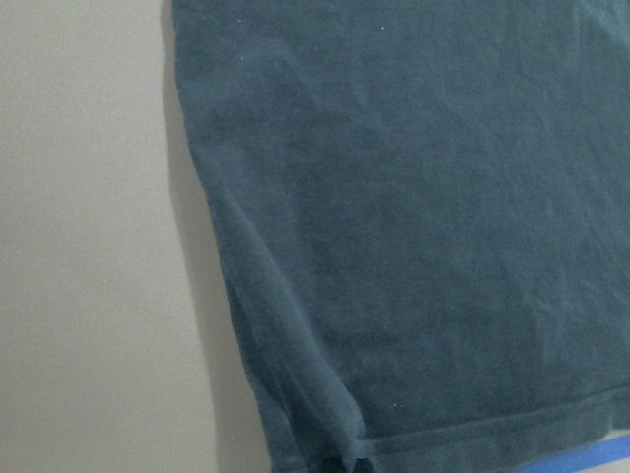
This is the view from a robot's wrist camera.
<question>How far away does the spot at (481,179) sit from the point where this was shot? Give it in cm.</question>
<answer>Approximately 22.8 centimeters.</answer>
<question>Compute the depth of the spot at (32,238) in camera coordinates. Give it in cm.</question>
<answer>Approximately 17.0 centimeters.</answer>
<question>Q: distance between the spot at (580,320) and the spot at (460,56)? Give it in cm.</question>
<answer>Approximately 14.7 centimeters.</answer>
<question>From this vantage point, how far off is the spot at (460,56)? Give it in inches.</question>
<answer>Approximately 9.5 inches.</answer>
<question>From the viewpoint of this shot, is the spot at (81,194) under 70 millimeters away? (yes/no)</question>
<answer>No.</answer>
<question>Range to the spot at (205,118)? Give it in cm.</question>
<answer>Approximately 19.5 centimeters.</answer>
